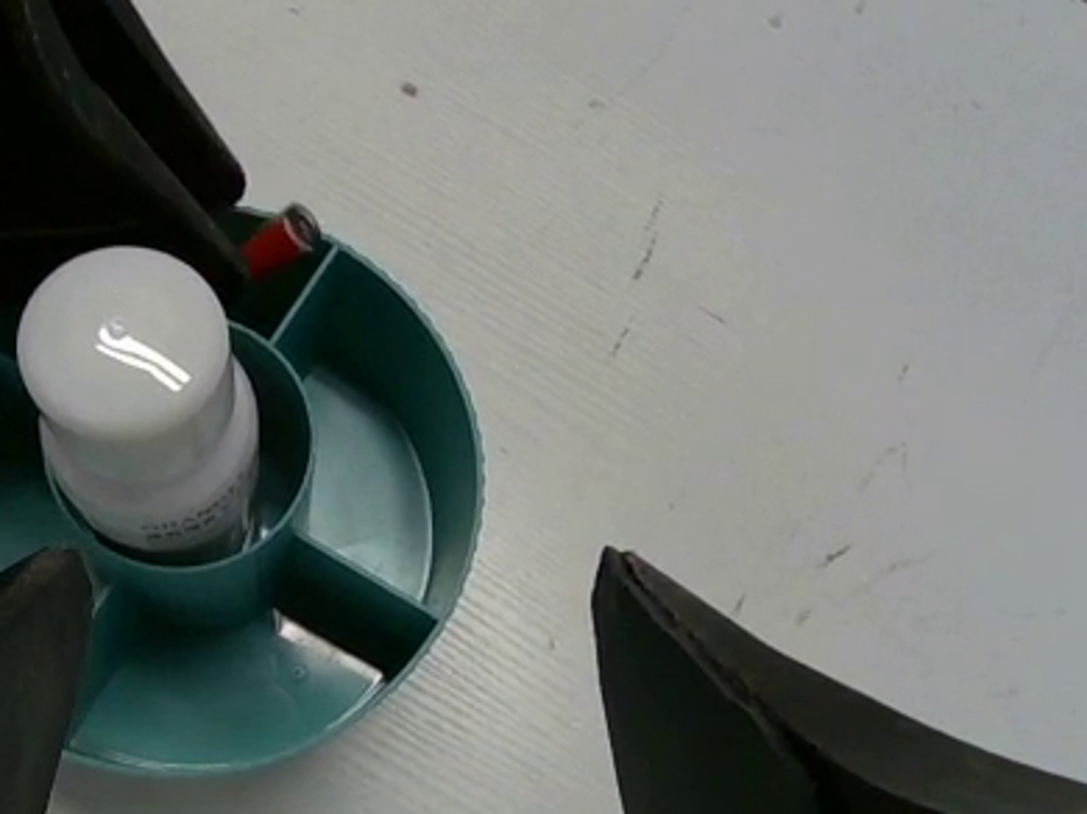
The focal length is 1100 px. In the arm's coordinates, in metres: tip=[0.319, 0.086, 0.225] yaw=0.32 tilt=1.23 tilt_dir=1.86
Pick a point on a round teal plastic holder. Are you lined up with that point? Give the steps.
Round teal plastic holder: at (227, 664)
Going straight down, the gripper lands at: (296, 723)
Offset right in the image ≈ -0.022 m
Offset up in the image ≈ 0.017 m
Image right, in the arm's axes = (cos(yaw), sin(yaw)) = (cos(0.32), sin(0.32)) = (0.949, 0.315)
Image up, in the arm's axes = (-sin(yaw), cos(yaw)) = (-0.315, 0.949)
Move = offset right · image right + offset up · image up = -0.022 · (0.949, 0.315) + 0.017 · (-0.315, 0.949) = (-0.026, 0.009) m
Target = tip + move = (0.319, 0.086) + (-0.026, 0.009) = (0.293, 0.095) m
Length of the move = √((-0.026)² + 0.009²) = 0.028 m
Lined up (within 0.02 m)? 0.028 ≥ 0.02, so no
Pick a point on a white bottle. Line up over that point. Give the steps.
White bottle: at (140, 391)
Going straight down, the gripper lands at: (296, 723)
Offset right in the image ≈ -0.032 m
Offset up in the image ≈ 0.037 m
Image right, in the arm's axes = (cos(yaw), sin(yaw)) = (cos(0.32), sin(0.32)) = (0.949, 0.315)
Image up, in the arm's axes = (-sin(yaw), cos(yaw)) = (-0.315, 0.949)
Move = offset right · image right + offset up · image up = -0.032 · (0.949, 0.315) + 0.037 · (-0.315, 0.949) = (-0.042, 0.025) m
Target = tip + move = (0.319, 0.086) + (-0.042, 0.025) = (0.277, 0.111) m
Length of the move = √((-0.042)² + 0.025²) = 0.049 m
Already lined up (within 0.02 m)? 0.049 ≥ 0.02, so no
